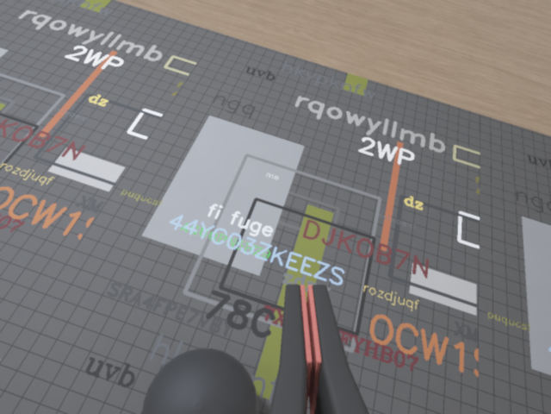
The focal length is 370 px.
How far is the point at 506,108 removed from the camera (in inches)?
68.98

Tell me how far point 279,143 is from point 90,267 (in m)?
0.172

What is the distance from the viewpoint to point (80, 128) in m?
0.299

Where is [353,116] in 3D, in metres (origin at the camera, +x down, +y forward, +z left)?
(-0.084, 0.345, -0.072)

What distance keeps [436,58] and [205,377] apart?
2.079 metres

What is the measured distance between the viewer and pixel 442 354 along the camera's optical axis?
0.244m

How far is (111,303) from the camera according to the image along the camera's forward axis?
0.234m

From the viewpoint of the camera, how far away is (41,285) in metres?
0.234

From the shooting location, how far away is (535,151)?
35.3 centimetres

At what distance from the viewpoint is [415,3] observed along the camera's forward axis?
2.115 m

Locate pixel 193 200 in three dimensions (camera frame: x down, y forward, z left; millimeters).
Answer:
(-5, 279, 62)

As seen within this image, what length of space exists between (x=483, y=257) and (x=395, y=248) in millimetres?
70

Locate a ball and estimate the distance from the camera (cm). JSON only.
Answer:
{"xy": [201, 385], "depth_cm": 16.7}

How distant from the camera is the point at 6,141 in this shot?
0.284 meters

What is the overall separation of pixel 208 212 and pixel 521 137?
308 mm

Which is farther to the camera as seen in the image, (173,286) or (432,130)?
(432,130)

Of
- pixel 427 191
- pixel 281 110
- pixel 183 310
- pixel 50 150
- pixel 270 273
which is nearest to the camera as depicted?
pixel 183 310

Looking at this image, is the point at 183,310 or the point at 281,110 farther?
the point at 281,110
